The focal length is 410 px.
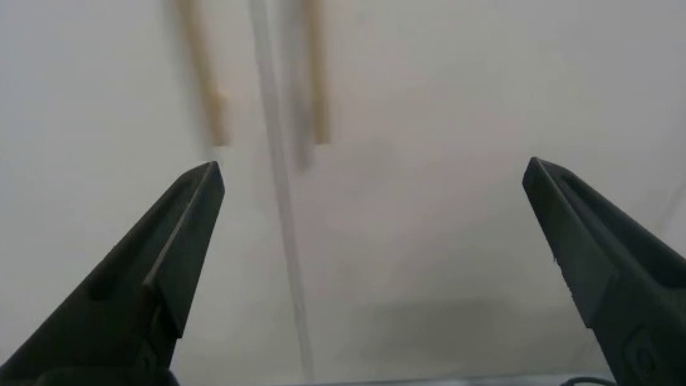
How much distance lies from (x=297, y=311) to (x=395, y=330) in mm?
135

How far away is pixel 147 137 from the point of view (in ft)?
1.12

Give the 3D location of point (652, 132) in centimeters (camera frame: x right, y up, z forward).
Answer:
(27.1, 5.3, 35.4)

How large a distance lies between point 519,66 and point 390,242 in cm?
21.0

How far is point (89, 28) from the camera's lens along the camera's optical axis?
285 mm

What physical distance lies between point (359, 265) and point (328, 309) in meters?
0.09

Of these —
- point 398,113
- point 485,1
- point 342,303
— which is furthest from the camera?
point 342,303

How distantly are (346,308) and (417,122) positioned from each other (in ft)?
0.88

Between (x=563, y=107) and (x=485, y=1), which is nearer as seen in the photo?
(x=485, y=1)

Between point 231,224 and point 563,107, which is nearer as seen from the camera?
point 563,107

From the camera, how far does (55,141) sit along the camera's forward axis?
0.34m

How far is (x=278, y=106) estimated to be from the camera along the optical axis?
0.33 meters

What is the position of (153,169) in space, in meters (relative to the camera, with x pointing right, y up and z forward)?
(-0.167, 0.021, 0.364)

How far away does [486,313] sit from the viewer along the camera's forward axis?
1.720 feet

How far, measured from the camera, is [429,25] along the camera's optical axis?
0.29 metres

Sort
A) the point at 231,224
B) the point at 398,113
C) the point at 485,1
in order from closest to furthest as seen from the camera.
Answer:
the point at 485,1 < the point at 398,113 < the point at 231,224

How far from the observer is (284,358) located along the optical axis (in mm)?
587

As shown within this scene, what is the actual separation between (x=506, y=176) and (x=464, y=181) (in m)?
0.04

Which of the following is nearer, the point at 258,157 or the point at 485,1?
the point at 485,1

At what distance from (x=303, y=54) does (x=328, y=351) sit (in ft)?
1.40

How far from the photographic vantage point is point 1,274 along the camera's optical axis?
445 mm

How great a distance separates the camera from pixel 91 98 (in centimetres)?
31.8

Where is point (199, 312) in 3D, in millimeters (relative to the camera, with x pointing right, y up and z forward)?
(-178, -148, 507)
